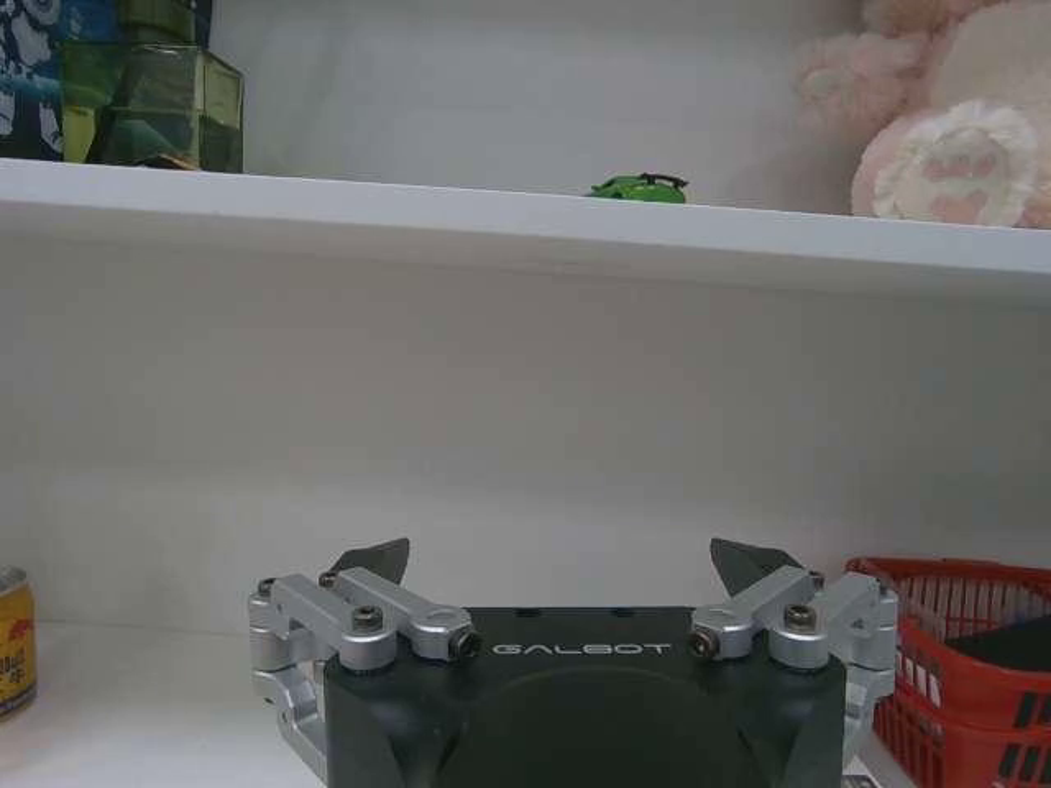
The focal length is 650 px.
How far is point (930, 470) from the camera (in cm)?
52.8
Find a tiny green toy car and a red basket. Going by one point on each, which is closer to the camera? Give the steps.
Tiny green toy car: at (639, 187), depth ≈ 32.7 cm
Red basket: at (961, 662), depth ≈ 37.3 cm
Depths: 32.7 < 37.3
Answer: tiny green toy car
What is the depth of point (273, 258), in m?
0.516
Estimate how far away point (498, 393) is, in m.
0.526
